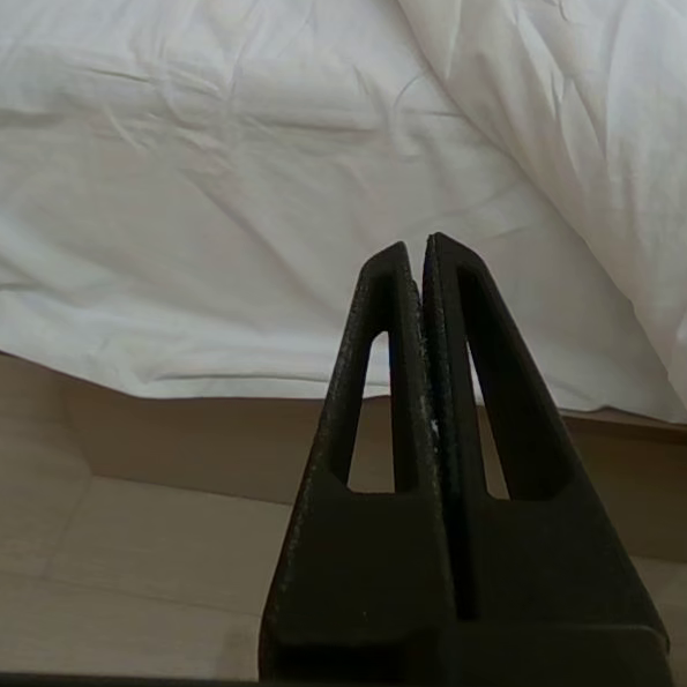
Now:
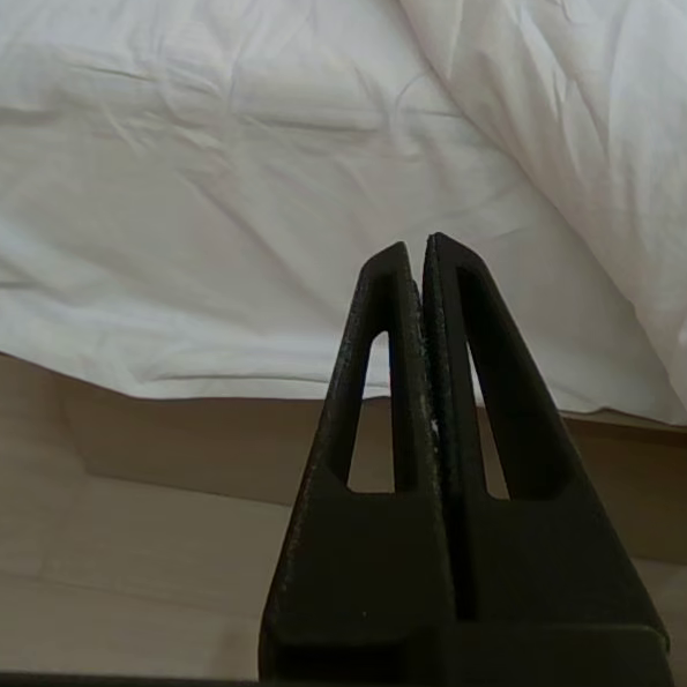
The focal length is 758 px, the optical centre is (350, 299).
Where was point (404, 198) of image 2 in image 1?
[404, 197]
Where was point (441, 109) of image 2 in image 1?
[440, 109]
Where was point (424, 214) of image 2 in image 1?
[424, 213]
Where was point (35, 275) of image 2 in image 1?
[38, 276]
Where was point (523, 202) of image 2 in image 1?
[522, 201]
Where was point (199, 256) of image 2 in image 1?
[201, 257]
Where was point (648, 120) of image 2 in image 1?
[645, 119]
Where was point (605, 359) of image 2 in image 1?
[605, 358]
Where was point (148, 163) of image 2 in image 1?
[150, 164]
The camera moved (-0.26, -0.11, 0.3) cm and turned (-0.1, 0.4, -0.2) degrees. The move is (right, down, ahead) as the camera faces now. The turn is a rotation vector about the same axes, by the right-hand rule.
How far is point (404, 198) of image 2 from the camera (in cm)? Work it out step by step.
In image 1: (404, 197)
Lens distortion: small
Corrected for the turn = (404, 197) rotated by (0.1, -0.4, 0.2) degrees = (399, 196)
Disparity in x = 399 - 404 = -5 px, too small to triangulate
Depth: about 48.8 cm
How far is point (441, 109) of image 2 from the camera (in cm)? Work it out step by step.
In image 1: (440, 109)
Lens distortion: small
Corrected for the turn = (440, 109) rotated by (0.1, -0.4, 0.2) degrees = (435, 108)
Disparity in x = 435 - 441 = -6 px, too small to triangulate
Depth: about 45.1 cm
